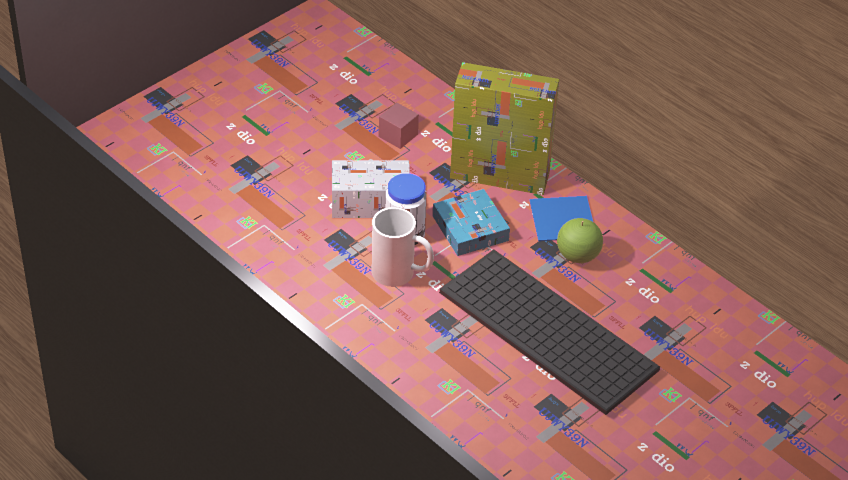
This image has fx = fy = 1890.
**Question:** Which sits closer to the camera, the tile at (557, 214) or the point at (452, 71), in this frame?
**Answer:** the tile at (557, 214)

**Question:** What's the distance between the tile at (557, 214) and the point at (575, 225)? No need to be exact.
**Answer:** 0.1 meters

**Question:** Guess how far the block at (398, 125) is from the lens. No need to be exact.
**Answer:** 3.3 meters

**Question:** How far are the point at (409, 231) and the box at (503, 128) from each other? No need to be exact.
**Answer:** 0.3 meters

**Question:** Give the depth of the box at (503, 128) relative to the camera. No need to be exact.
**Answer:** 3.2 meters

